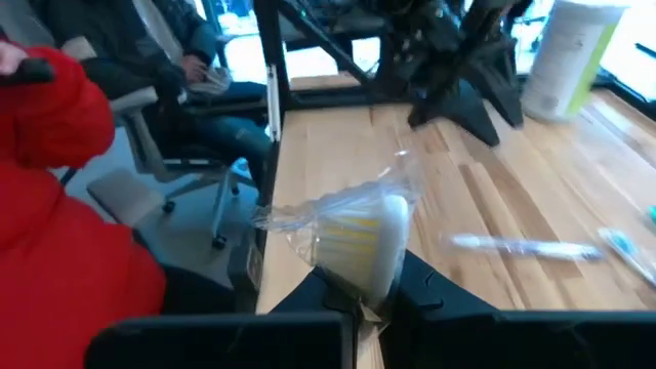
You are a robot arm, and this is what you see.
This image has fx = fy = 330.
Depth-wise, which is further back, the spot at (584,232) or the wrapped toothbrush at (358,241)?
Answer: the spot at (584,232)
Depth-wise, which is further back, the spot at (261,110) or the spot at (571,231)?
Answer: the spot at (261,110)
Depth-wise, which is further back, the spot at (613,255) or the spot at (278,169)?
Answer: the spot at (278,169)
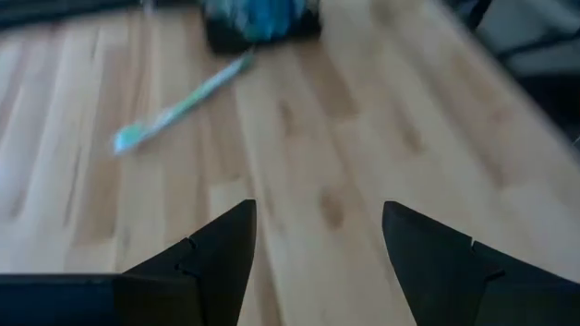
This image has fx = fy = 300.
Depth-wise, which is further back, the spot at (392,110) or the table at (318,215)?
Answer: the spot at (392,110)
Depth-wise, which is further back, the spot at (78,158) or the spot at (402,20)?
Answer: the spot at (402,20)
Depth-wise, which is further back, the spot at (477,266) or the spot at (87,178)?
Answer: the spot at (87,178)
